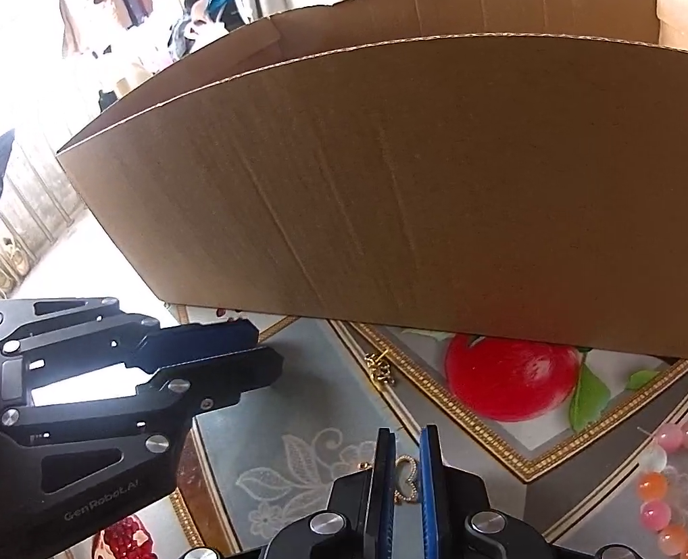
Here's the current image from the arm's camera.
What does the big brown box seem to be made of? It seems to be made of cardboard.
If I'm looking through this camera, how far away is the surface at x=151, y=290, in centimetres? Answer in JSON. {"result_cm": 23.0}
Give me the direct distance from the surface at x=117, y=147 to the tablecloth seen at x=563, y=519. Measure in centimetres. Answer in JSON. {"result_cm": 20.2}
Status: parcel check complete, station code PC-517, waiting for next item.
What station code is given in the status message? PC-517
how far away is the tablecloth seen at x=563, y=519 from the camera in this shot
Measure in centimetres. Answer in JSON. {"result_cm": 9.6}
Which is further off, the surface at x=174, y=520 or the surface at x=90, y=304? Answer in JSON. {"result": "surface at x=90, y=304"}
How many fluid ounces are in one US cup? 8 fluid ounces
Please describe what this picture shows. Two black grippers reach over a surface with a fruit and flower pattern, where small gold-coloured items and some colourful beads lie near a big brown box.
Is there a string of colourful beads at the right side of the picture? Yes, there is.
